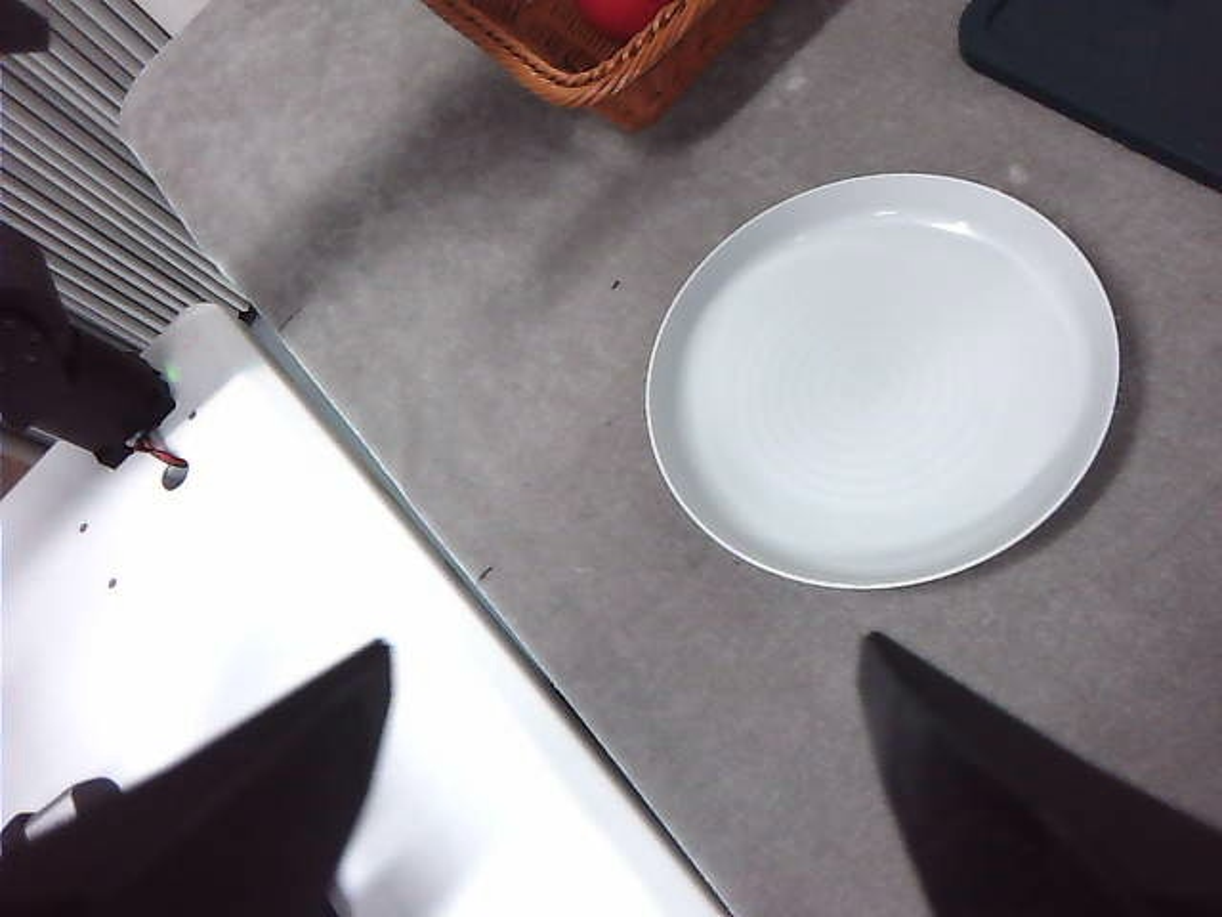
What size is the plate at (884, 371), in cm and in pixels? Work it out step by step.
Physical size ≈ 18.5 cm
Edges: (648, 381), (1117, 381)
Size in pixels = 1117 − 648 = 469 px
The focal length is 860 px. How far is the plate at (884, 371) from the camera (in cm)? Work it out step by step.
Depth = focal length × physical size / size in pixels = 860 × 18.5 / 469 = 33.9 cm
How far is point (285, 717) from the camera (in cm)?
9.7
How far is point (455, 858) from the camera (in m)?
0.36
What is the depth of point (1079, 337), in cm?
33.4
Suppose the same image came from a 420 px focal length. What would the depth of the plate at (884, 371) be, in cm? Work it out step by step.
Depth = focal length × physical size / size in pixels = 420 × 18.5 / 469 = 16.6 cm
